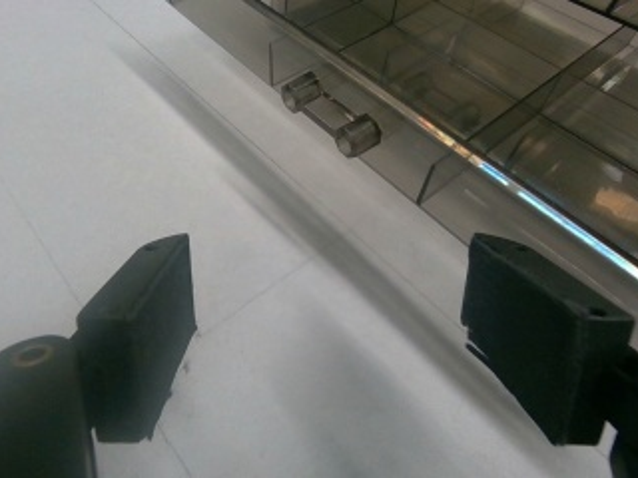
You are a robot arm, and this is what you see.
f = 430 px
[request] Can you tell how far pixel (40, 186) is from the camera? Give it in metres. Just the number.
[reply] 0.164
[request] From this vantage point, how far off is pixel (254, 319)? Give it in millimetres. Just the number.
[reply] 142
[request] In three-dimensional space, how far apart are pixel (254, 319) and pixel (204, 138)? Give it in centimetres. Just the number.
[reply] 8.9
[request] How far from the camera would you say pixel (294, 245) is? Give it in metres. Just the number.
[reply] 0.160
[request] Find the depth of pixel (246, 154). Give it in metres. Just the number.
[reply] 0.185
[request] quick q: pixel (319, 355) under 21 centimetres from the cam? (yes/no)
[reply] yes
